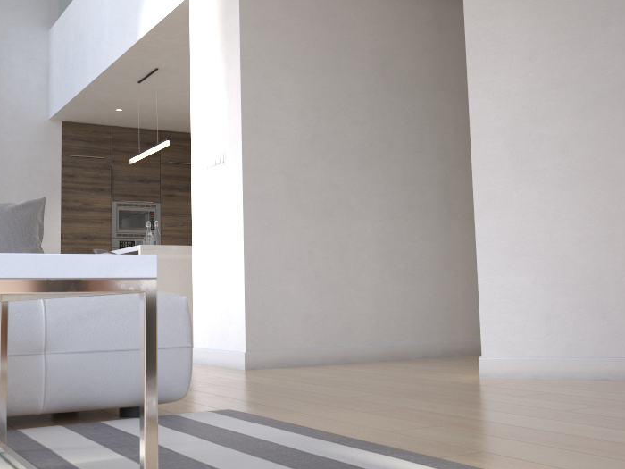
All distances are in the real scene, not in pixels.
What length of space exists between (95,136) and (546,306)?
6602 mm

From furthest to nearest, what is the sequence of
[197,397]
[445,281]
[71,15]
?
1. [71,15]
2. [445,281]
3. [197,397]

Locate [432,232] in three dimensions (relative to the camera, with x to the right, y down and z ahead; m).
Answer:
(0.80, -0.01, 5.37)

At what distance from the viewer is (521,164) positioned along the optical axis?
3.84 meters

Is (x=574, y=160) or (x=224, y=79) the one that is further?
(x=224, y=79)

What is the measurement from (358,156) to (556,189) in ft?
5.20

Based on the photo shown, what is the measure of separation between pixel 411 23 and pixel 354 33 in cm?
49

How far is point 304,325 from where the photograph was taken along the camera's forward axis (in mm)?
4778

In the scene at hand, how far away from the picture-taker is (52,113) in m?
8.65

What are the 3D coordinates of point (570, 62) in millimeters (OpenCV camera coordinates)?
(1225, -816, 3820)

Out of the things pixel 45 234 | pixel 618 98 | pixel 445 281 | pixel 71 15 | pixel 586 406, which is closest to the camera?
pixel 586 406

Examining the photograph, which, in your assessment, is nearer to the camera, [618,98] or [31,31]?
[618,98]

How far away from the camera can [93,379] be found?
98.4 inches

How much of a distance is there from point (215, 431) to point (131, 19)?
16.1ft

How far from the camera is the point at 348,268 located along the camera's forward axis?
4.98 m

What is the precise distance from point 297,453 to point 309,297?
9.48 feet

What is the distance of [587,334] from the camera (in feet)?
12.2

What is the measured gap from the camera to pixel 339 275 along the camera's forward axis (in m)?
4.94

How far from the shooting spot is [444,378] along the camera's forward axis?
3.86 meters

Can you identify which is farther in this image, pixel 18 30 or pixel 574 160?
pixel 18 30

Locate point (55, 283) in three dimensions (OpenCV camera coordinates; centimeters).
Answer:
(-34, 7, 104)

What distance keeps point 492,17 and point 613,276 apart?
1364mm

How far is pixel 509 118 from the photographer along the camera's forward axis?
3867 mm
